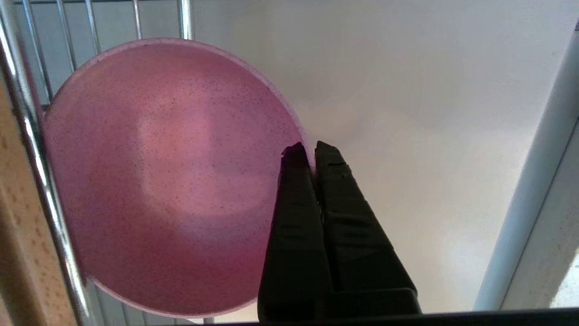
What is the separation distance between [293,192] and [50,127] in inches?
3.97

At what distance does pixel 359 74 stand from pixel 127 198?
6.60 inches

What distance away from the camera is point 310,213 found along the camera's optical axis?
0.090 m

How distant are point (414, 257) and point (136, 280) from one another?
0.209m

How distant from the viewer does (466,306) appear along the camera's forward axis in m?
0.244

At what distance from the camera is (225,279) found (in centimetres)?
15.0

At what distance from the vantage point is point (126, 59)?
119 millimetres

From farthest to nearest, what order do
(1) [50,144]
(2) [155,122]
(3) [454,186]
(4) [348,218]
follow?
(3) [454,186], (2) [155,122], (1) [50,144], (4) [348,218]

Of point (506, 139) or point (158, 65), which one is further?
point (506, 139)

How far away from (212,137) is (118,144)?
1.78 inches

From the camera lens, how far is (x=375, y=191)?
24.0 cm

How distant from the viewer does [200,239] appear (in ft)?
0.536

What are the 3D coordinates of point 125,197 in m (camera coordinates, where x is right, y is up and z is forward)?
(-0.084, -0.015, 0.151)

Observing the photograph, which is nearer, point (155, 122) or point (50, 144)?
point (50, 144)

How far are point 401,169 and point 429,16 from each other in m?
0.104

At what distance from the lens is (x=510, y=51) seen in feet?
0.562

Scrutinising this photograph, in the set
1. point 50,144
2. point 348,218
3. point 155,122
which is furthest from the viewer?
point 155,122

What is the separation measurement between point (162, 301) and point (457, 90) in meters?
0.209

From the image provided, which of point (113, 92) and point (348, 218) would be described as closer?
point (348, 218)

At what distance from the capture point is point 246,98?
14.5cm

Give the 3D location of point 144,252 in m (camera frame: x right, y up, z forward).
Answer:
(-0.073, -0.043, 0.149)

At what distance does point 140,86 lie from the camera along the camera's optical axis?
0.445 ft

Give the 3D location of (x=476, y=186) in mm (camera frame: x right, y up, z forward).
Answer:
(132, -14, 206)
